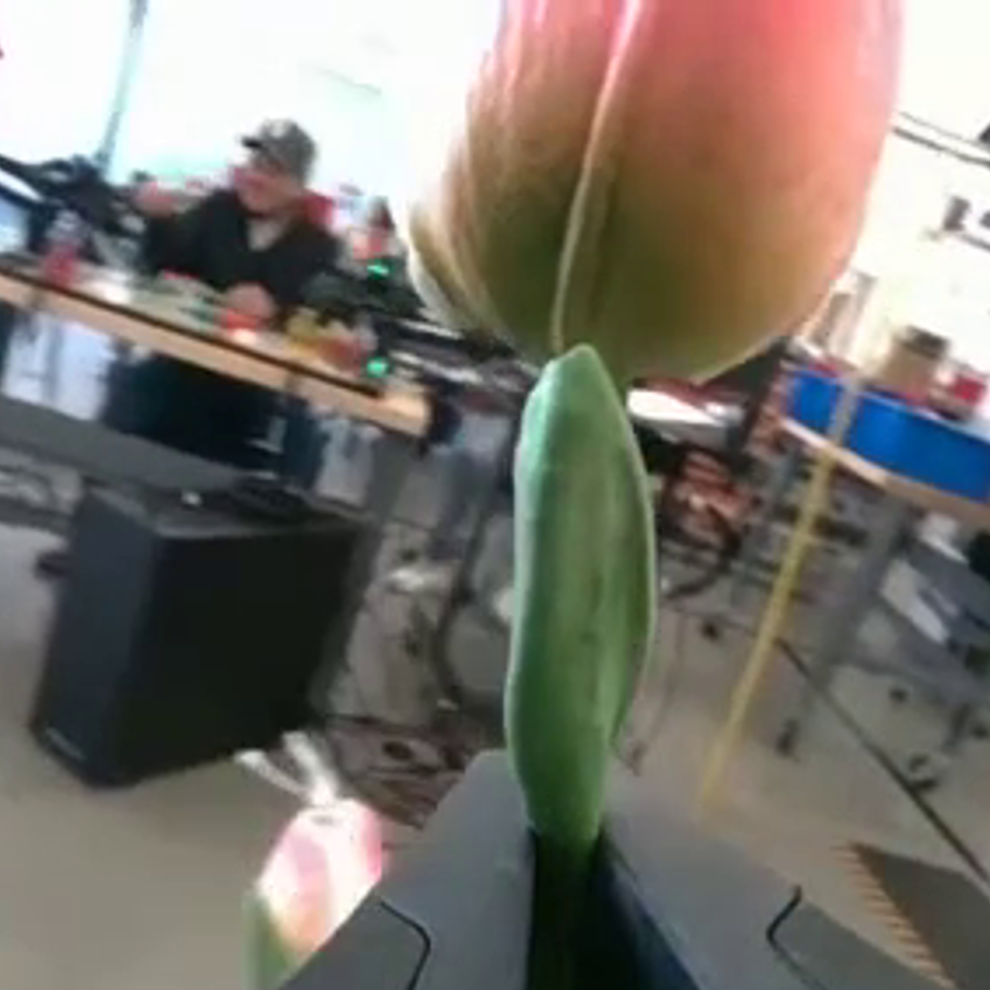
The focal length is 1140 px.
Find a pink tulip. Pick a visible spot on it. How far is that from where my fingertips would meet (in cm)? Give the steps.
Where the fingertips would meet: pixel (568, 814), depth ≈ 10.9 cm
Pink tulip: pixel (641, 211), depth ≈ 9.3 cm
Ahead = object depth - fingertip depth = 9.3 - 10.9 = -1.6 cm
Right of the fingertips ≈ 0.5 cm
Down from the fingertips ≈ -5.2 cm
Straight-line distance = √(ahead² + right² + down²) = √((-1.6)² + 0.5² + (-5.2)²) = 5.5 cm
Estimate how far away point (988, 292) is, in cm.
527.0
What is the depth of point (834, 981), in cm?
6.4
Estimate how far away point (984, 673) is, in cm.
388.4
